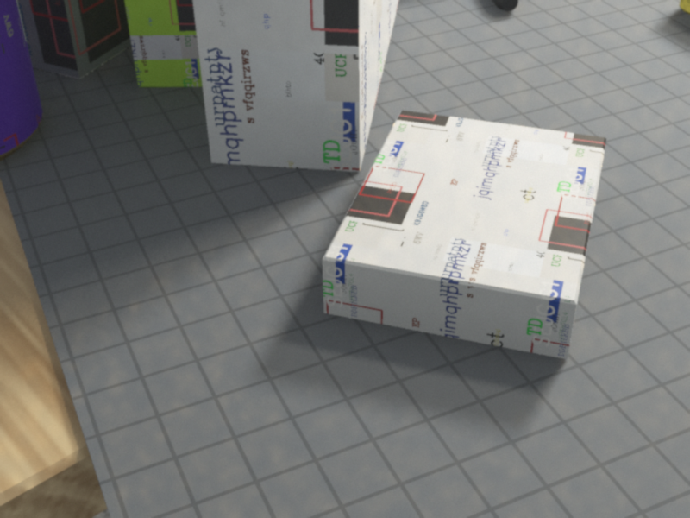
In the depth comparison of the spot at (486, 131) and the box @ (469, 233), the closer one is the box @ (469, 233).
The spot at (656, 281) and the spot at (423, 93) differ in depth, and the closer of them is the spot at (656, 281).
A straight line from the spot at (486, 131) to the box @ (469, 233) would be 0.06 metres long.
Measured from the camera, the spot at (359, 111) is 0.35 metres away.
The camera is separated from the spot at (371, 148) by 0.38 metres.
